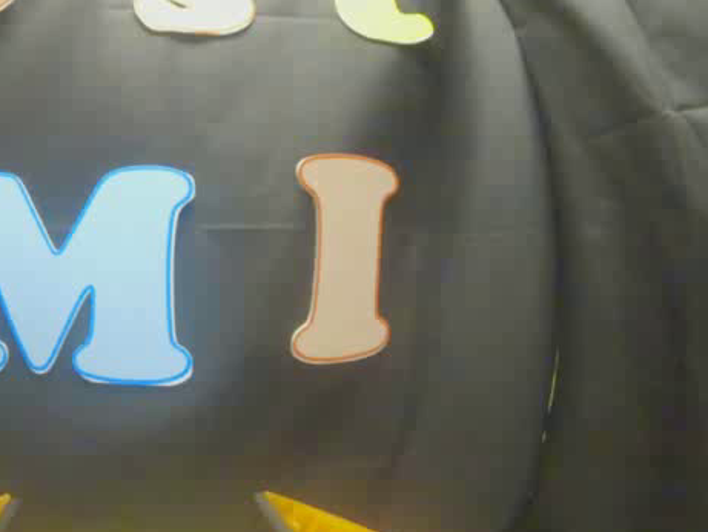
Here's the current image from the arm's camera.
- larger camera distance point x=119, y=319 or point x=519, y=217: point x=519, y=217
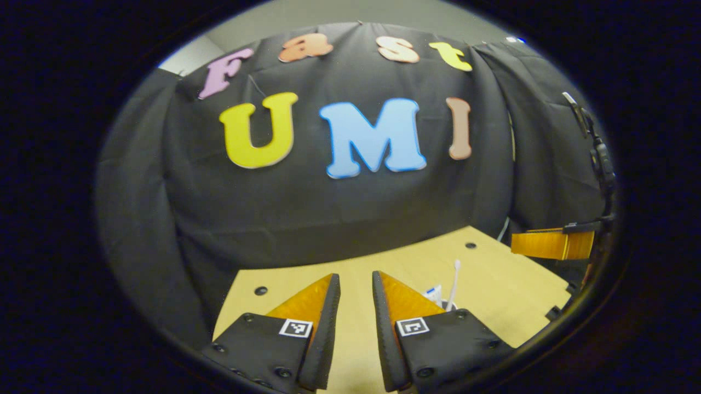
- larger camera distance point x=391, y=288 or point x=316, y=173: point x=316, y=173
